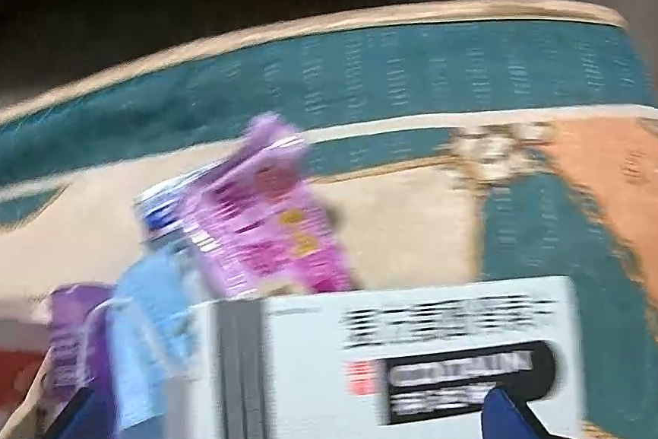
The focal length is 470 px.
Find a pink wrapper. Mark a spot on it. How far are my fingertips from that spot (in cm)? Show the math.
Where the fingertips would meet: pixel (299, 395), depth ≈ 12.9 cm
Pink wrapper: pixel (264, 223), depth ≈ 17.0 cm
Forward = object depth - fingertip depth = 17.0 - 12.9 = 4.1 cm
Right of the fingertips ≈ -1.3 cm
Down from the fingertips ≈ -5.2 cm
Total distance = √(forward² + right² + down²) = √(4.1² + (-1.3)² + (-5.2)²) = 6.7 cm
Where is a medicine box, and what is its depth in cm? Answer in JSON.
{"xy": [377, 400], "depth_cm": 13.0}
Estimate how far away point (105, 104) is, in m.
0.219
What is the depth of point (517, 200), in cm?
17.1
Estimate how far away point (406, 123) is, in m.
0.188
